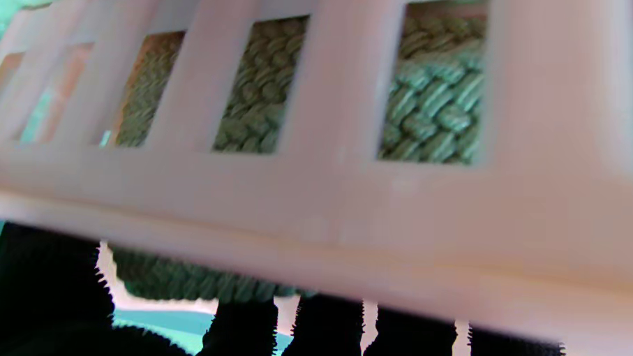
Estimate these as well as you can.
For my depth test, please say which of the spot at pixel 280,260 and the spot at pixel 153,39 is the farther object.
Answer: spot at pixel 153,39
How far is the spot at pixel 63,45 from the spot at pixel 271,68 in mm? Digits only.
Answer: 54
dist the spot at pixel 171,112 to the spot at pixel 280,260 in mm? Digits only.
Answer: 34
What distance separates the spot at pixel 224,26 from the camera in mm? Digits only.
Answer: 64
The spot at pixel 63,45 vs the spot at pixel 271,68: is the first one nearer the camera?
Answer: no
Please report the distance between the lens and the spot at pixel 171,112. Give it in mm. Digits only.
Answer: 62
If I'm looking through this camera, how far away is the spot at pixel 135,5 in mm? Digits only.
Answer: 77
